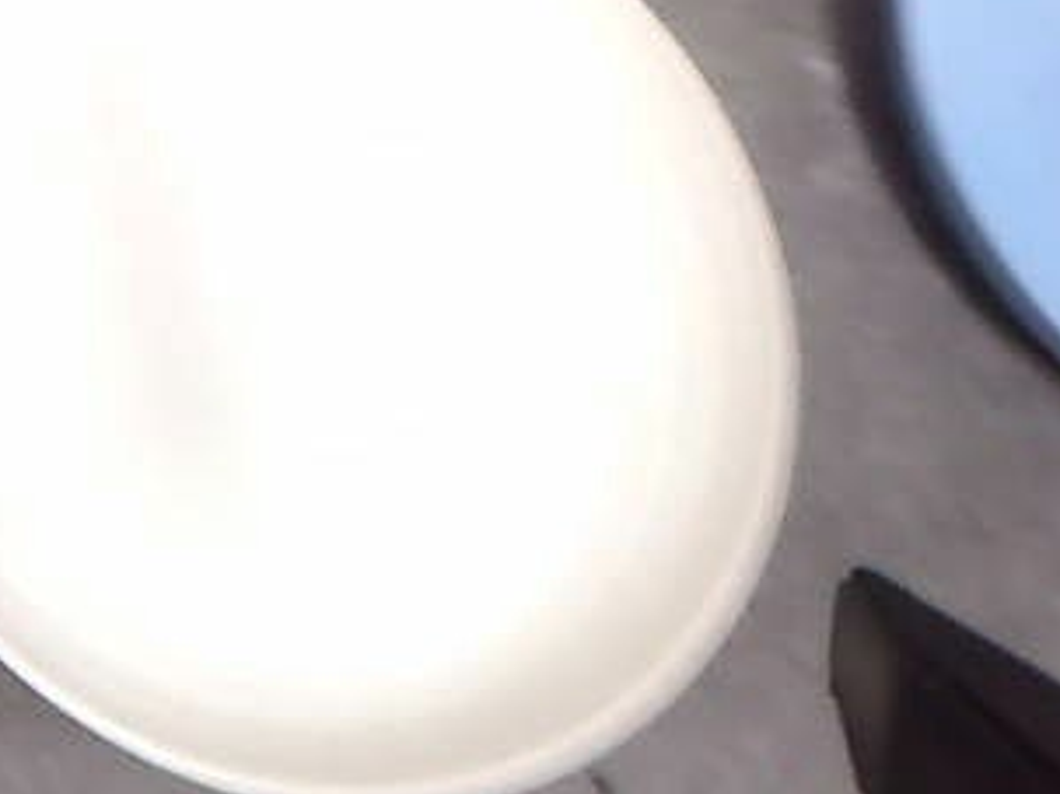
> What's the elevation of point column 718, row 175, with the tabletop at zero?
1.9 cm
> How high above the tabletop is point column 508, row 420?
0.0 cm
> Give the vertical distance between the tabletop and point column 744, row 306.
1.8 cm
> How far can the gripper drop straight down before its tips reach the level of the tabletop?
18.6 cm
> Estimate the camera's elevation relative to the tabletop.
30.4 cm
